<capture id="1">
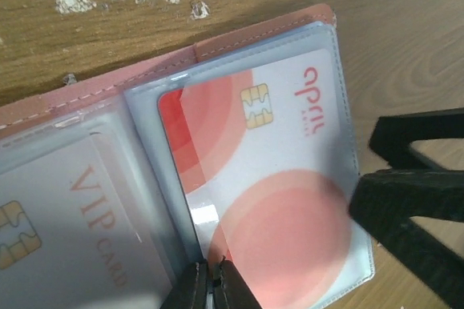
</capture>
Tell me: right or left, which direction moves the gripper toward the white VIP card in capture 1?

left

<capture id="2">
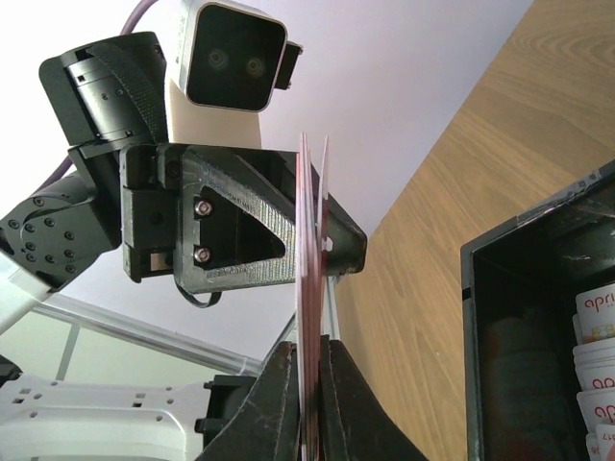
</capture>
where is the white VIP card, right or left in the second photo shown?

right

